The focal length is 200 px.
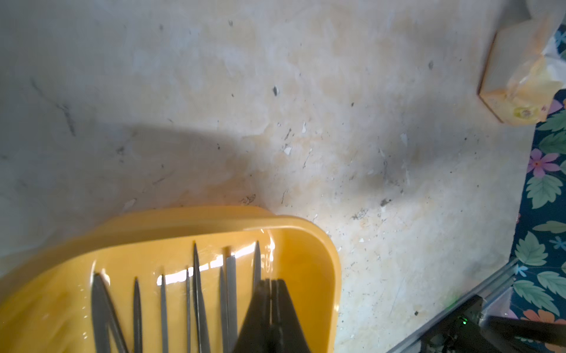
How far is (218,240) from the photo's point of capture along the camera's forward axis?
15.6 cm

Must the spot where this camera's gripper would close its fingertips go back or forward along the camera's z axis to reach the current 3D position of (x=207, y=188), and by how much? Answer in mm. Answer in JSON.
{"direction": "forward", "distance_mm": 54}

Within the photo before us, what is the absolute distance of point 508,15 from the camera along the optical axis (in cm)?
29.8

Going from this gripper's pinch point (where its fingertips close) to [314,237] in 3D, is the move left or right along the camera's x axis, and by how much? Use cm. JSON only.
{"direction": "right", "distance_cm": 2.3}

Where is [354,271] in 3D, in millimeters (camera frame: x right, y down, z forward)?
(92, 104, 232)

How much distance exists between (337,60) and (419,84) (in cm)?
12.6

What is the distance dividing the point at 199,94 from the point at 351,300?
261 millimetres

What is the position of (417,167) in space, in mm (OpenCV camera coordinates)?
(182, -12, 256)

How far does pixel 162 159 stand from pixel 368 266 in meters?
0.247

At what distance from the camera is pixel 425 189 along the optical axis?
0.888ft

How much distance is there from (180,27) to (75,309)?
0.180 meters

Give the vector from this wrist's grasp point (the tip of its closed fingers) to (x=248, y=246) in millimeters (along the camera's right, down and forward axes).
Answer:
(-24, 5, 71)

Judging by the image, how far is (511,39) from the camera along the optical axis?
290 mm

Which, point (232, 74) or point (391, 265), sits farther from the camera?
point (391, 265)

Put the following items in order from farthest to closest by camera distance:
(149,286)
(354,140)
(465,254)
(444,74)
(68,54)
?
(465,254) → (444,74) → (354,140) → (149,286) → (68,54)

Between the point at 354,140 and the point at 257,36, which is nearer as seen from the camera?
the point at 257,36

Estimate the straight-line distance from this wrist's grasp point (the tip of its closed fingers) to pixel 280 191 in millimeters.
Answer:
88

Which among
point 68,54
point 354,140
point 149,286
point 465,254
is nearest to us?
point 68,54

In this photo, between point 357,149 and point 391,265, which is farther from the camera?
point 391,265

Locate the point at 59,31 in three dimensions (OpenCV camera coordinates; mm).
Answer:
(-117, -74, 106)

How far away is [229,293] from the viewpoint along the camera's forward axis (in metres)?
0.165

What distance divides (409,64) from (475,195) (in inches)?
10.51

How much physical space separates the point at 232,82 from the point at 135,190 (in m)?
0.096

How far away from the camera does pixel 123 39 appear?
11.8cm

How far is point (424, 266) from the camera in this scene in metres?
0.298

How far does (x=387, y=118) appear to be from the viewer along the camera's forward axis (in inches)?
8.65

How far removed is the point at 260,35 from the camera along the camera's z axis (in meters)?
0.150
